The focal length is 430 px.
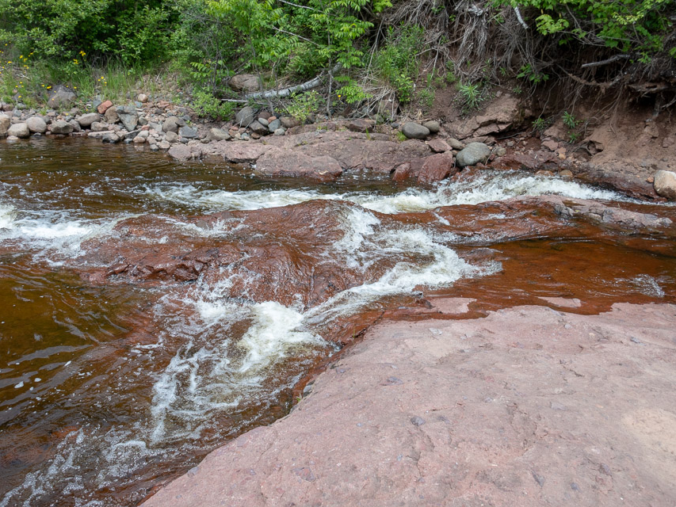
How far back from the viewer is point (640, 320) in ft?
10.9

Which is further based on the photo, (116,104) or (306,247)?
(116,104)

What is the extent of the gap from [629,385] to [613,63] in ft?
25.8

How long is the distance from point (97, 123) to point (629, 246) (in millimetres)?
11627

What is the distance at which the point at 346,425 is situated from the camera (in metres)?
2.13

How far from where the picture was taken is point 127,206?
6257mm

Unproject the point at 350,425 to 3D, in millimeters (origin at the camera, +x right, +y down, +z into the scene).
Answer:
(65, 849, 2128)

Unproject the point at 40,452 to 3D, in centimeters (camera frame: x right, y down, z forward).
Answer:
(-169, 113, 251)

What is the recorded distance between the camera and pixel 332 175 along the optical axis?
8284 mm

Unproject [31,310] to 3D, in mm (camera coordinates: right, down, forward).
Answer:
(-2591, 486, 3743)

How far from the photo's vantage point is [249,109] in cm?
1058

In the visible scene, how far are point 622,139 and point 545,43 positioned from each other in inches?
97.7

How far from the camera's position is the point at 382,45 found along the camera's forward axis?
1086 cm

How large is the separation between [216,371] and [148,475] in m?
0.93

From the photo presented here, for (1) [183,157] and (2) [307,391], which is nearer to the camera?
(2) [307,391]

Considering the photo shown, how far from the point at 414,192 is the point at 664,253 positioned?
3731 millimetres

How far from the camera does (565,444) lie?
6.02ft

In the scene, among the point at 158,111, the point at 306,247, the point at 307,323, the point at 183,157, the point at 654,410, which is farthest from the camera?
the point at 158,111

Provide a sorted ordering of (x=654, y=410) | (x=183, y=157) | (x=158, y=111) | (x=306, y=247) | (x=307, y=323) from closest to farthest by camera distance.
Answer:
(x=654, y=410), (x=307, y=323), (x=306, y=247), (x=183, y=157), (x=158, y=111)

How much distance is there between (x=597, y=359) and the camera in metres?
2.61

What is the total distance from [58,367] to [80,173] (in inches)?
218

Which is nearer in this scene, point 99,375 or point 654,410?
point 654,410

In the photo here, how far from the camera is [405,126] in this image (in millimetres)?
9286
